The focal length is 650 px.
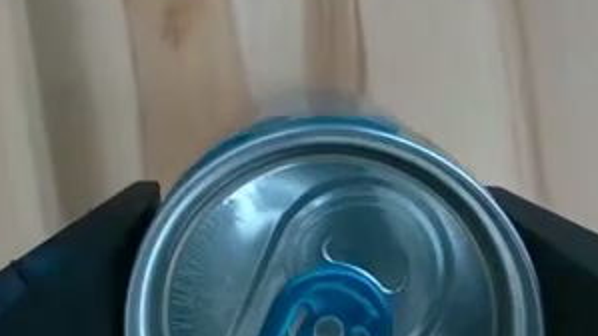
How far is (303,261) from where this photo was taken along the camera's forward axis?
0.082 m

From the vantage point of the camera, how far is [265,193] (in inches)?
3.18

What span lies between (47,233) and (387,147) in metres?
0.152

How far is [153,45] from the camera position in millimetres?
233

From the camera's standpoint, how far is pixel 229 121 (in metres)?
0.237

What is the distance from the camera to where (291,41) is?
0.232 meters

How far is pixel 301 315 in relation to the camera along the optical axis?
81 mm

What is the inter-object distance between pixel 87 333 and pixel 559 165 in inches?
7.85

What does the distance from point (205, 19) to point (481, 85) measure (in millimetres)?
102

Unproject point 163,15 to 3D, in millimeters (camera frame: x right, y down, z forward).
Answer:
(-50, -56, 232)

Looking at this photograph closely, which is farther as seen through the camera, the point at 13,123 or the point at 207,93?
the point at 207,93

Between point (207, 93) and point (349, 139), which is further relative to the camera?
point (207, 93)

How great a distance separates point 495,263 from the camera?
84mm

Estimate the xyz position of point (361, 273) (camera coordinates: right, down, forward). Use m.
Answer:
(0.007, 0.013, 0.082)

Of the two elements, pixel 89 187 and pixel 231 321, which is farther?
pixel 89 187

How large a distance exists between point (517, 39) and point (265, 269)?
0.178m

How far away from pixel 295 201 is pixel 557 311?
3.7 centimetres

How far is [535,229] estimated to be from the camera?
0.091 metres

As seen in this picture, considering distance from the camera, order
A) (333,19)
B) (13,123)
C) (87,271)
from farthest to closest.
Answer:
1. (333,19)
2. (13,123)
3. (87,271)

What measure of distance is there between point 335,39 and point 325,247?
6.29 inches

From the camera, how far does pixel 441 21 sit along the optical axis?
229mm

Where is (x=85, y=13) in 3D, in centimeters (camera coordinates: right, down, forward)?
(-8.0, -5.7, 23.2)

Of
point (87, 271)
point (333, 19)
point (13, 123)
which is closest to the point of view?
point (87, 271)
